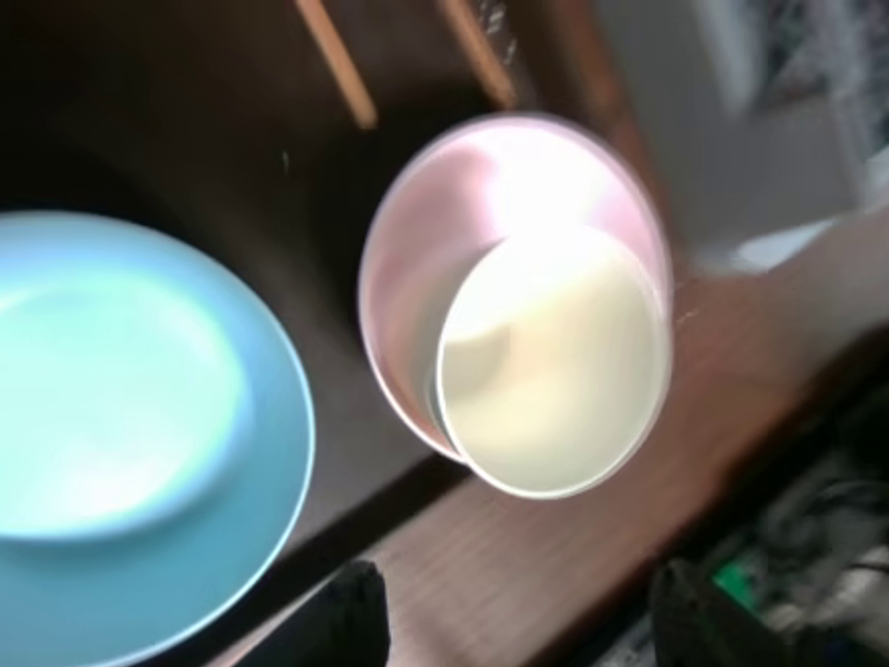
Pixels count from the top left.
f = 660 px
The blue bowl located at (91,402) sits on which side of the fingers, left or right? The answer is left.
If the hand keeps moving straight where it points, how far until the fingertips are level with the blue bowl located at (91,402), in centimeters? The blue bowl located at (91,402) is 10.2 cm ahead.
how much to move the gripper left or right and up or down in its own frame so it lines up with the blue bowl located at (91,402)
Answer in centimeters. The in-plane displacement from the gripper axis to the blue bowl located at (91,402) amounts to 12.9 cm to the left and 2.6 cm down.
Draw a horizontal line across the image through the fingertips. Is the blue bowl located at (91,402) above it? Yes.
